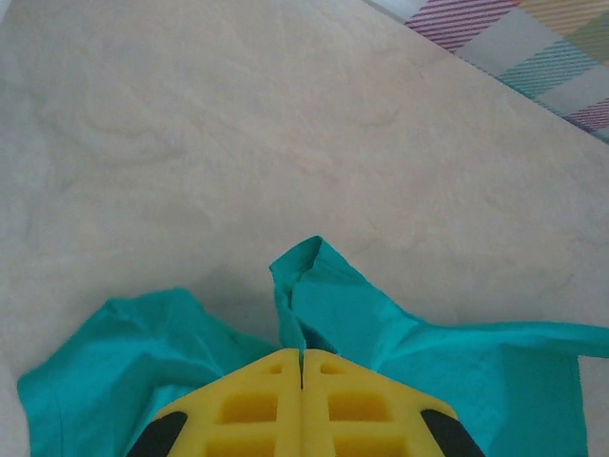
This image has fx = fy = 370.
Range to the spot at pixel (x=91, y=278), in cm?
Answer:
Its depth is about 24.9 cm.
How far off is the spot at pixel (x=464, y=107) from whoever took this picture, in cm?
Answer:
Approximately 46.7 cm.
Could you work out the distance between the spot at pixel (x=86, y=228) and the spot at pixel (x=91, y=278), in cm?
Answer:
Best guess: 3.5 cm.
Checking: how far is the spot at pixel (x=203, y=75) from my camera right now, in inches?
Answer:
12.2 in.
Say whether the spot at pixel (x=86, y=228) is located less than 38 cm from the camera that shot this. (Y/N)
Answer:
Y
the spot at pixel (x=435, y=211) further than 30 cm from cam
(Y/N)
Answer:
Y
